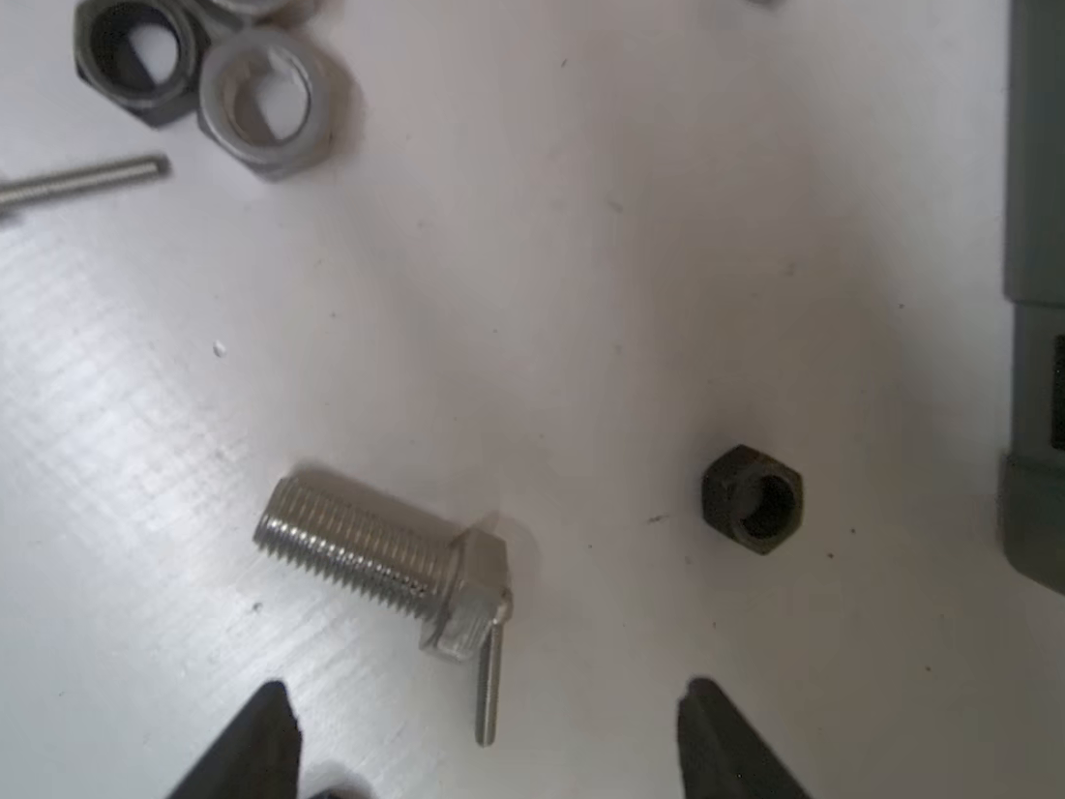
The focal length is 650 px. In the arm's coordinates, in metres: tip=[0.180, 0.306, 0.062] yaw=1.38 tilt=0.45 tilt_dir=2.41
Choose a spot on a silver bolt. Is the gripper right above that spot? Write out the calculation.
Silver bolt: pixel (374, 556)
Spot straight below the gripper: (440, 600)
Offset right in the picture ≈ -0.013 m
Offset up in the picture ≈ 0.008 m
Picture right, in the arm's axes = (cos(yaw), sin(yaw)) = (cos(1.38), sin(1.38)) = (0.190, 0.982)
Picture up, in the arm's axes = (-sin(yaw), cos(yaw)) = (-0.982, 0.190)
Move = offset right × picture right + offset up × picture up = -0.013 × (0.190, 0.982) + 0.008 × (-0.982, 0.190) = (-0.010, -0.011) m
Target = tip + move = (0.180, 0.306) + (-0.010, -0.011) = (0.170, 0.295) m
Distance to move = √((-0.010)² + (-0.011)²) = 0.015 m
Lined up (within 0.02 m)? 0.015 < 0.02, so yes
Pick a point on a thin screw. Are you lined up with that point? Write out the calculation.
Thin screw: pixel (487, 697)
Spot straight below the gripper: (440, 600)
Offset right in the picture ≈ 0.014 m
Offset up in the picture ≈ -0.032 m
Picture right, in the arm's axes = (cos(yaw), sin(yaw)) = (cos(1.38), sin(1.38)) = (0.190, 0.982)
Picture up, in the arm's axes = (-sin(yaw), cos(yaw)) = (-0.982, 0.190)
Move = offset right × picture right + offset up × picture up = 0.014 × (0.190, 0.982) + (-0.032) × (-0.982, 0.190) = (0.034, 0.008) m
Target = tip + move = (0.180, 0.306) + (0.034, 0.008) = (0.214, 0.314) m
Distance to move = √(0.034² + 0.008²) = 0.035 m
Lined up (within 0.02 m)? 0.035 ≥ 0.02, so no
